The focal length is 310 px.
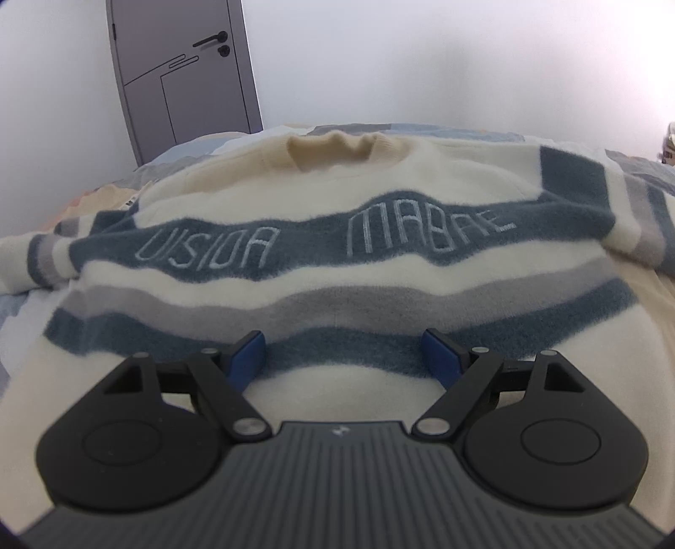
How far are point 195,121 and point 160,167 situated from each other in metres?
0.828

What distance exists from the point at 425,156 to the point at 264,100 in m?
1.005

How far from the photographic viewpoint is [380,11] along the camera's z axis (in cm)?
79.7

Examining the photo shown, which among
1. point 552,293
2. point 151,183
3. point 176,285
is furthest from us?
point 151,183

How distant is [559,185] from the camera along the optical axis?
0.925 ft

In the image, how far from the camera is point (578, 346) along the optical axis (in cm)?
12.8

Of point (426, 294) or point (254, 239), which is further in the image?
point (254, 239)

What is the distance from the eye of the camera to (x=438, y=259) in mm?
194

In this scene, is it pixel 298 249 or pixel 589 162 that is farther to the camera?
pixel 589 162

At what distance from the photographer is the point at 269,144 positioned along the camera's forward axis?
38.9 cm

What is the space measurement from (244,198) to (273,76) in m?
0.977

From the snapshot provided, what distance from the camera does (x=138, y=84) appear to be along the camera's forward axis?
3.910ft

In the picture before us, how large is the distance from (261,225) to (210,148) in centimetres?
50.2

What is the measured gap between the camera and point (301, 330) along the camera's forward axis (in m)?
0.158

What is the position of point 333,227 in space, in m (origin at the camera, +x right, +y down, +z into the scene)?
(-0.007, -0.026, 0.254)

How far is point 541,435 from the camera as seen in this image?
0.047m

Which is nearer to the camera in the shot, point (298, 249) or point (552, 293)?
point (552, 293)

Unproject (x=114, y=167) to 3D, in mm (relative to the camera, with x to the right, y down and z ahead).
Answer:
(-1262, -503, 1340)

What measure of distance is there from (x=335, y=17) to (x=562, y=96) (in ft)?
2.735

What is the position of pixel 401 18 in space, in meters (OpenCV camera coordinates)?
(0.198, -0.794, 0.795)

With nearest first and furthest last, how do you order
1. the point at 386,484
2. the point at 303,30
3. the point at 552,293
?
1. the point at 386,484
2. the point at 552,293
3. the point at 303,30

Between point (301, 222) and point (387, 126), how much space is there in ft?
1.307

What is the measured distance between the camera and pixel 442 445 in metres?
0.050
